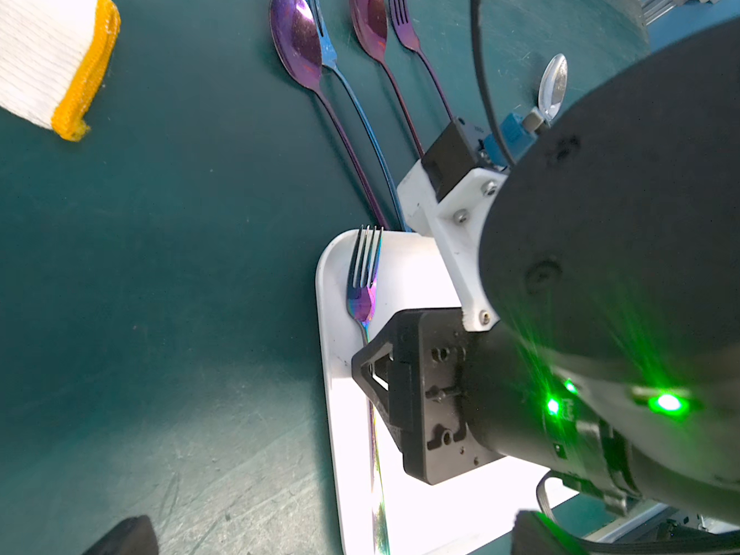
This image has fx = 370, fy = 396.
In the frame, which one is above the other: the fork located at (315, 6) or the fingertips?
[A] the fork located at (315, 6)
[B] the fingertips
[A] the fork located at (315, 6)
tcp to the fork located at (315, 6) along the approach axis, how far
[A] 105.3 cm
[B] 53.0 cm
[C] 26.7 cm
[C] 26.7 cm
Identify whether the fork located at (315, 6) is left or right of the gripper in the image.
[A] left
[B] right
[A] left
